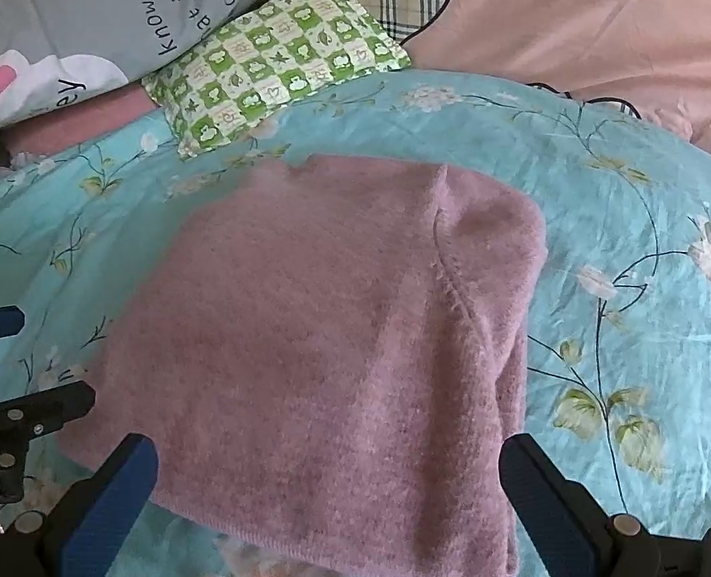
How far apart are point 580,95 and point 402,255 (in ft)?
1.341

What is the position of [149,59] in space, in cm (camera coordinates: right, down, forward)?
(-26.5, -31.3, 43.0)

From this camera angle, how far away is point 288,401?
0.534 feet

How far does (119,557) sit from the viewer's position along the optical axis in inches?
5.63

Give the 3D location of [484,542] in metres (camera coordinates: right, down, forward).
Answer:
(0.048, 0.088, 0.119)

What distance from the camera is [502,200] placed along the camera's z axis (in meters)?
0.258

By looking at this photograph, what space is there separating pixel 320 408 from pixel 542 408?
0.121 meters

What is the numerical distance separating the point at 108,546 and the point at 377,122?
1.516 feet

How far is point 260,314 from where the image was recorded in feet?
0.627

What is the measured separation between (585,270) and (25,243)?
0.564 meters

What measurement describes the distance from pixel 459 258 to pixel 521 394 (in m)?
0.078

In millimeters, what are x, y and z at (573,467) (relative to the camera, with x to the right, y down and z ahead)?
(112, 87, 171)

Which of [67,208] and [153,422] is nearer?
[153,422]

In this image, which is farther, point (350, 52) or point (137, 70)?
point (350, 52)

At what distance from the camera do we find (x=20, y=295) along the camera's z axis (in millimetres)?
290

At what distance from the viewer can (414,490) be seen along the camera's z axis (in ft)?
0.453

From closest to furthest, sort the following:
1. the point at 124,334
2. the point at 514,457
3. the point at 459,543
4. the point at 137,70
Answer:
1. the point at 514,457
2. the point at 459,543
3. the point at 124,334
4. the point at 137,70

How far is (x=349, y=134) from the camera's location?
440mm

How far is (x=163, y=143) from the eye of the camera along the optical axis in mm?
523

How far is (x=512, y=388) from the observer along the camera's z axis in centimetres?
17.3

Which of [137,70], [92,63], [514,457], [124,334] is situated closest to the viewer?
[514,457]

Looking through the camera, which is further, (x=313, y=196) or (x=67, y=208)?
(x=67, y=208)

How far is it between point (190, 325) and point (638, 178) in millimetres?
402
